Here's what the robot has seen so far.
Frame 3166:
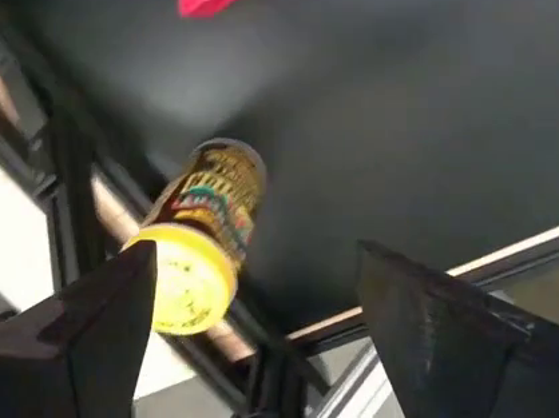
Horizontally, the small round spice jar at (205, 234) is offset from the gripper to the left.
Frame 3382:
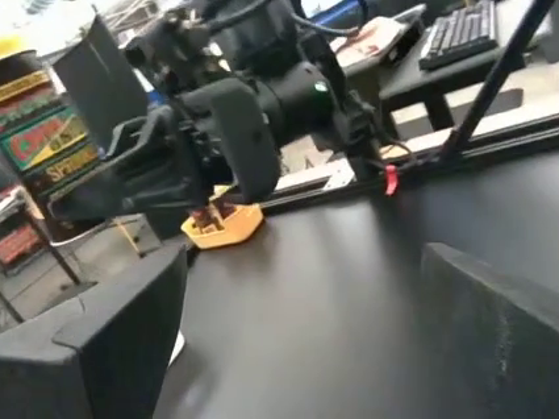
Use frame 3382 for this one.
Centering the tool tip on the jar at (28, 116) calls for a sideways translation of 13.0 centimeters left.
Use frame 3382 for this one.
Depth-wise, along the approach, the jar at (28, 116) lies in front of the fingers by 11.4 centimeters.
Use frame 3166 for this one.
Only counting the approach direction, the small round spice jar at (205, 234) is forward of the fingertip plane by 5.8 centimeters.
